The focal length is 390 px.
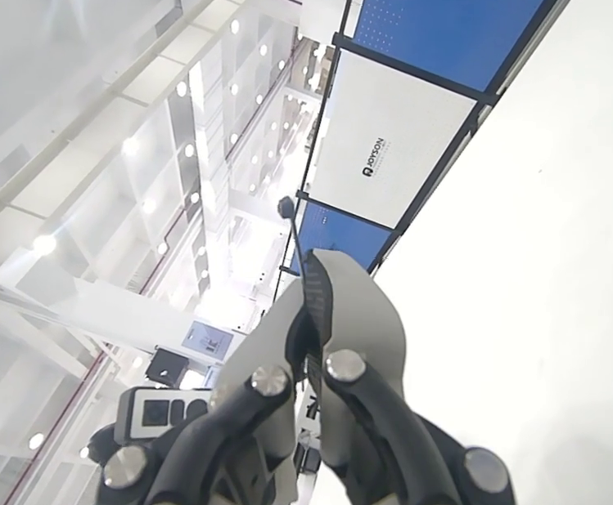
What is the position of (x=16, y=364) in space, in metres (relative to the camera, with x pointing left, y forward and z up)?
(4.993, 6.328, -1.978)

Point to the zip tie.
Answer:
(293, 225)

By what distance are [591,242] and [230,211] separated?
27.712 ft

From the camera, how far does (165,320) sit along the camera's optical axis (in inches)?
212.79

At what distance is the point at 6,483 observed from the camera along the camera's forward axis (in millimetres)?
6609

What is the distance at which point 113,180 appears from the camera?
6873 mm

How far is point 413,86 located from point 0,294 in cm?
617.1

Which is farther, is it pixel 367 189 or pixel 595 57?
pixel 367 189

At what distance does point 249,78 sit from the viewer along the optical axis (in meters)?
8.676

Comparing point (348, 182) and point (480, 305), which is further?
point (348, 182)

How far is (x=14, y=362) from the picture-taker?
629.8 centimetres

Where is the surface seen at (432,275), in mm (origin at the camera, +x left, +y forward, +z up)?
(-168, 473, -32)

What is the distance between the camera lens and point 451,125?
2484 millimetres

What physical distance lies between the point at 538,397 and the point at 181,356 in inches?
217.91

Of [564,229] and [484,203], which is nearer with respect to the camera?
[564,229]

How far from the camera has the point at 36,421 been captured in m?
6.958

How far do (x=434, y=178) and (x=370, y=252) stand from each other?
979mm

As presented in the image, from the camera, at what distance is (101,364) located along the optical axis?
24.724 ft
